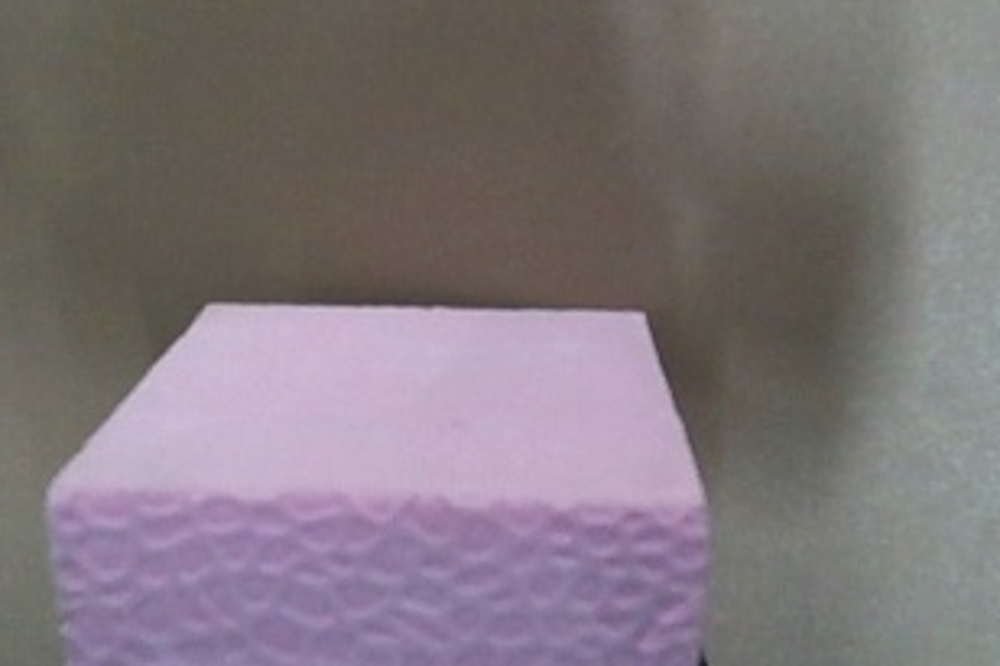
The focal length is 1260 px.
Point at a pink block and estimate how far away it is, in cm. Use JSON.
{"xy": [381, 553], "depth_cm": 11.3}
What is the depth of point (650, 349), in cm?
15.4
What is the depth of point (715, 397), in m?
0.167
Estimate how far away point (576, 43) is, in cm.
16.0
